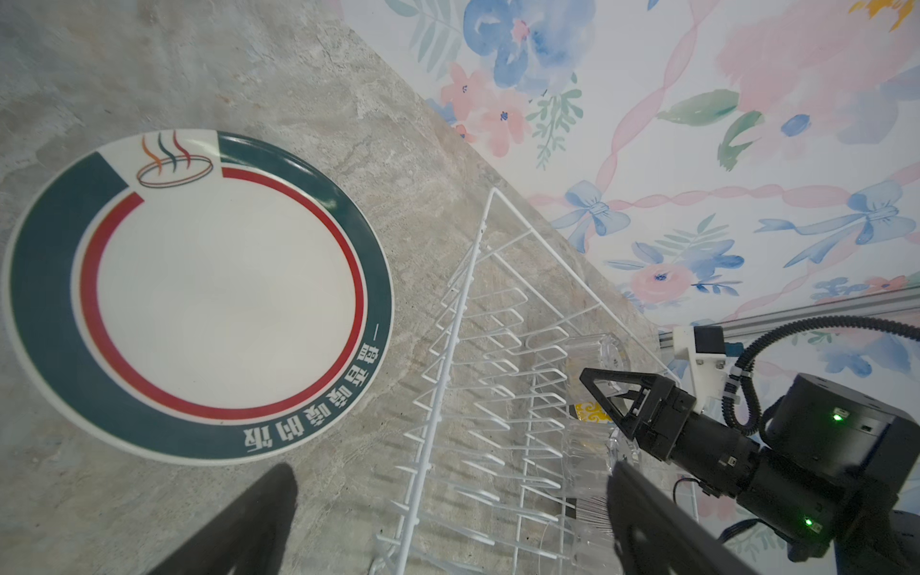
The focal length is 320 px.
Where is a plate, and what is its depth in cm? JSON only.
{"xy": [199, 290], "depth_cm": 21.5}
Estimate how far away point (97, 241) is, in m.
0.175
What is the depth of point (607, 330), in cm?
65.0
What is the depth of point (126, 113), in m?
0.229
